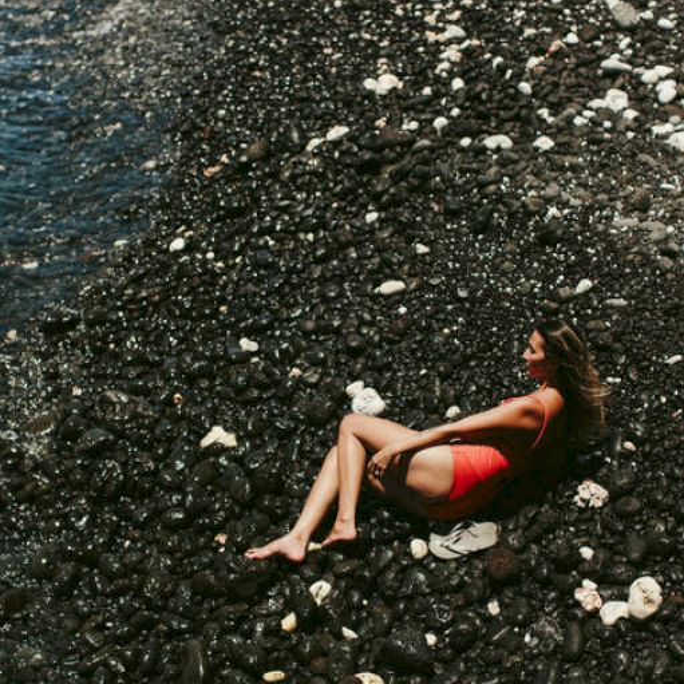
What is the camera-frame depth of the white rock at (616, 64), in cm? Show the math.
Edges: (600, 67), (632, 67)
Real span parallel to the image plane ≈ 37.0 cm
Apparent span = 632 - 600 = 32 px
Focal length ≈ 860 px
Distance from the camera = focal length × real span / apparent span = 860 × 37.0 / 32 = 994.4 cm
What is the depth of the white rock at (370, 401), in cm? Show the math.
Edges: (351, 403), (385, 403)
Real span parallel to the image plane ≈ 29.3 cm
Apparent span = 385 - 351 = 34 px
Distance from the camera = focal length × real span / apparent span = 860 × 29.3 / 34 = 741.1 cm
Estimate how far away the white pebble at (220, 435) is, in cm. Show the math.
Edges: (200, 442), (237, 442)
Real span parallel to the image plane ≈ 31.5 cm
Apparent span = 237 - 200 = 37 px
Distance from the camera = focal length × real span / apparent span = 860 × 31.5 / 37 = 732.2 cm
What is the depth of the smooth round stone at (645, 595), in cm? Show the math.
Edges: (644, 575), (644, 620)
Real span parallel to the image plane ≈ 30.3 cm
Apparent span = 620 - 575 = 45 px
Distance from the camera = focal length × real span / apparent span = 860 × 30.3 / 45 = 579.1 cm
